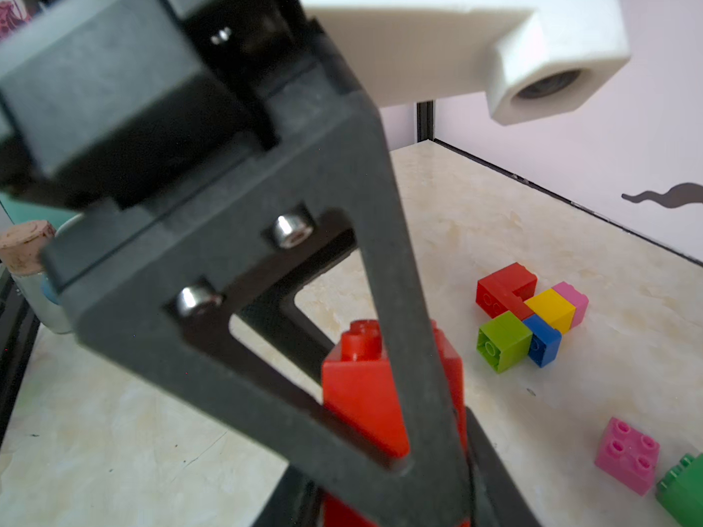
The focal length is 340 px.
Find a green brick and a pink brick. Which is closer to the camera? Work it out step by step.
Green brick: at (505, 333), depth ≈ 31.3 cm
Pink brick: at (629, 450), depth ≈ 24.4 cm
Depths: 24.4 < 31.3
Closer to the camera: pink brick
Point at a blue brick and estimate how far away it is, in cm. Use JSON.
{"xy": [545, 337], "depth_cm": 30.8}
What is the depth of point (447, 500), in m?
0.07
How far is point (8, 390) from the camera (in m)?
0.33
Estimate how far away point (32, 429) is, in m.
0.30
